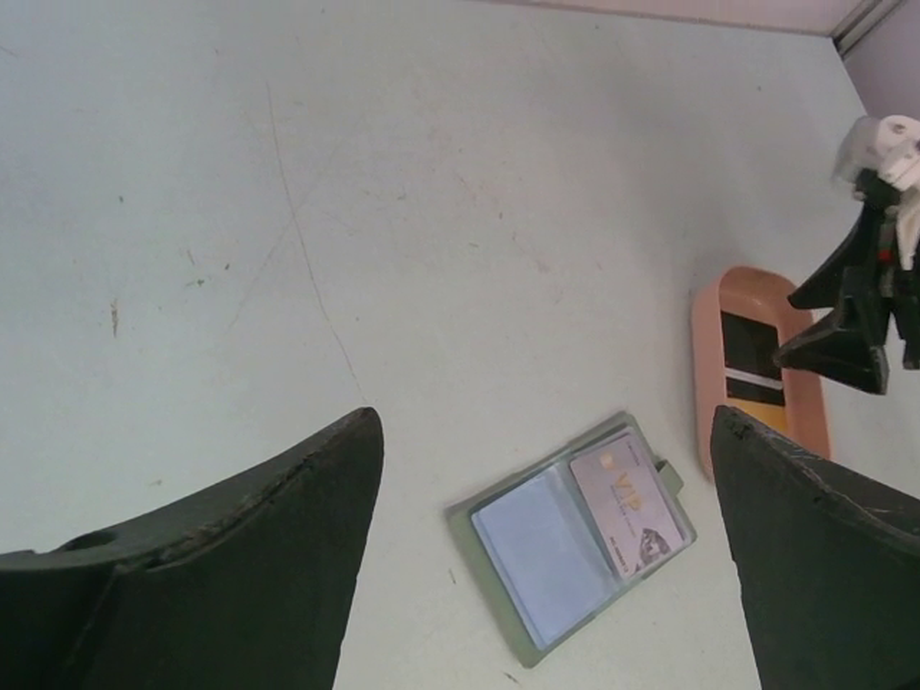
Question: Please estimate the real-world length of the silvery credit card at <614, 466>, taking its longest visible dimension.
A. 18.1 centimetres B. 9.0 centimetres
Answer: B.

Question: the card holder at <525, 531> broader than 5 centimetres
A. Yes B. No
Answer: A.

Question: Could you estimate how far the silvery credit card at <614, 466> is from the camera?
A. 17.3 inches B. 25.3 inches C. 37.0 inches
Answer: A.

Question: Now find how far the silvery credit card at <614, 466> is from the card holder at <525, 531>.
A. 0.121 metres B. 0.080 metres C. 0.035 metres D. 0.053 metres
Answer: B.

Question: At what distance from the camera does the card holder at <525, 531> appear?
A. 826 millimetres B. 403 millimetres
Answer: B.

